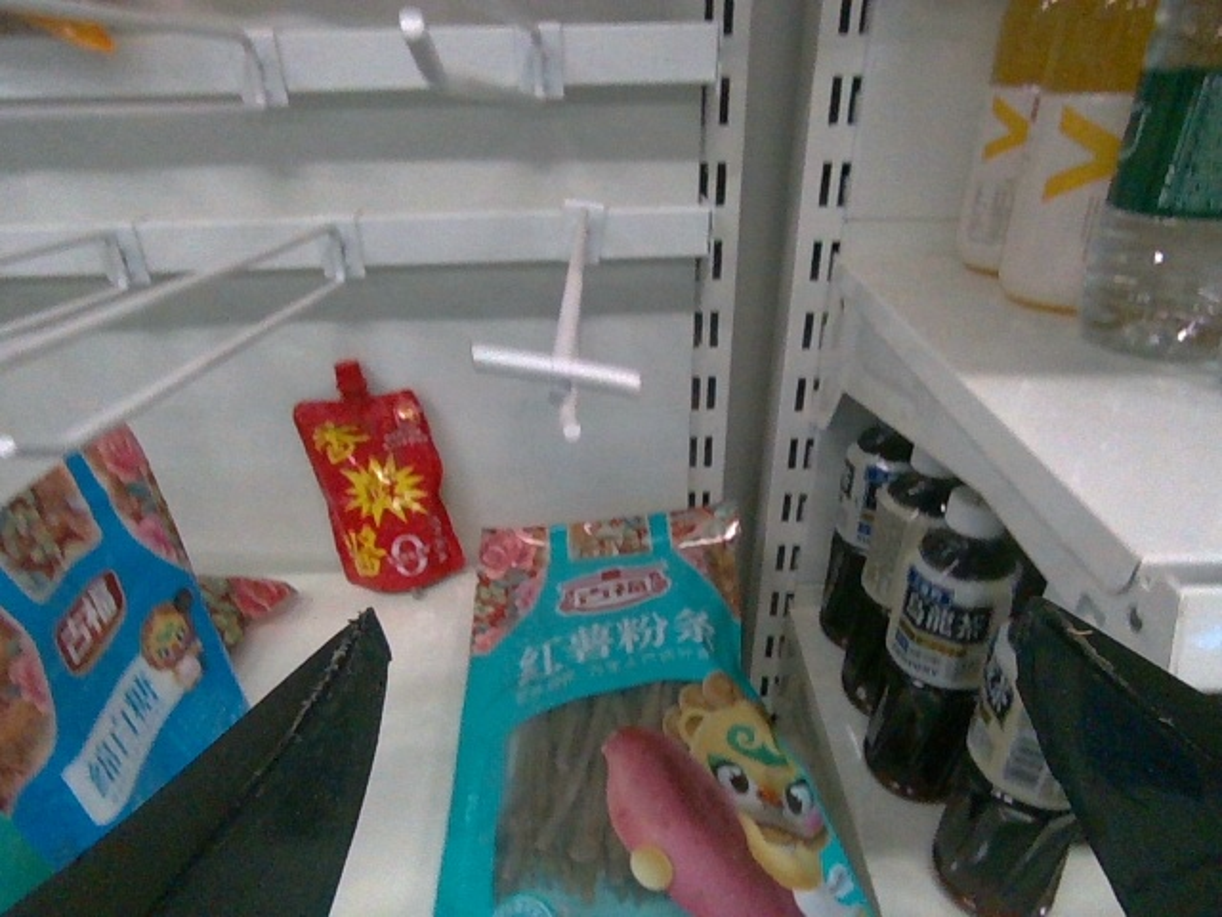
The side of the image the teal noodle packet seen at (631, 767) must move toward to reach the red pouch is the left.
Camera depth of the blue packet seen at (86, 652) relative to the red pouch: closer.
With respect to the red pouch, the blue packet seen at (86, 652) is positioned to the left in the frame.
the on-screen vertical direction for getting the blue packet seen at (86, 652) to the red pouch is up
